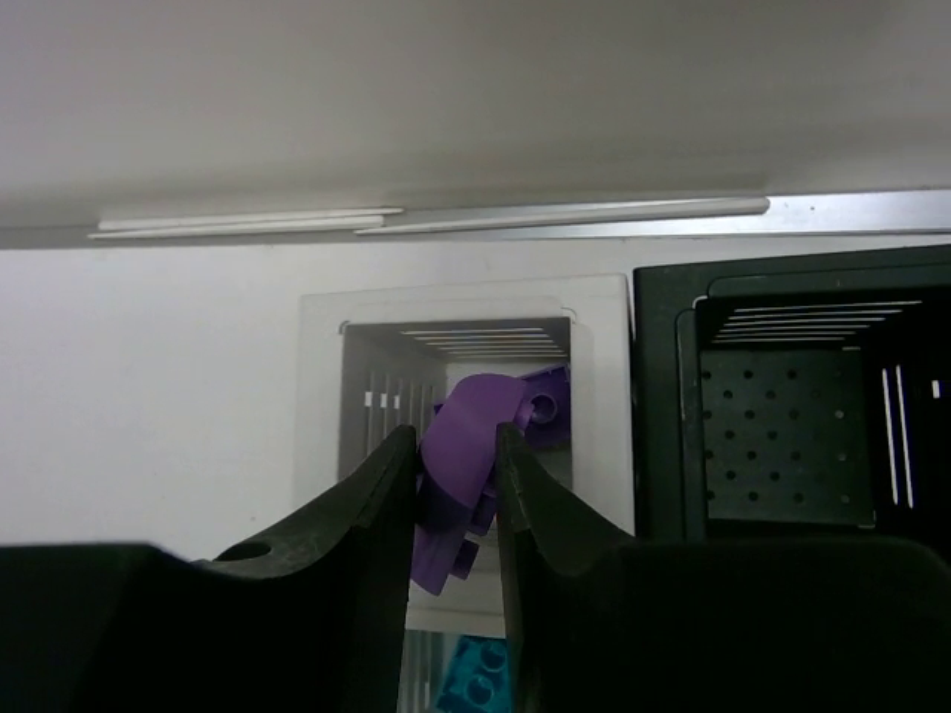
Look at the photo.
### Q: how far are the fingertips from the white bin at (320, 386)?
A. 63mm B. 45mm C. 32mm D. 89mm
A

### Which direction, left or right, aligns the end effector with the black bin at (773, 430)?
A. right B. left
A

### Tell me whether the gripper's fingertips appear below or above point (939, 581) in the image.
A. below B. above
B

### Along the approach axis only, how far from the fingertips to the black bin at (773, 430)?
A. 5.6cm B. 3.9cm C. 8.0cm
A

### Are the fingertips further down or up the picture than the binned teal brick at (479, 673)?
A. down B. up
B

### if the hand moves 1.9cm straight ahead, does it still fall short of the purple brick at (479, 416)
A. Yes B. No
B

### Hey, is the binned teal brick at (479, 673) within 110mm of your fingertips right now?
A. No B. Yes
A

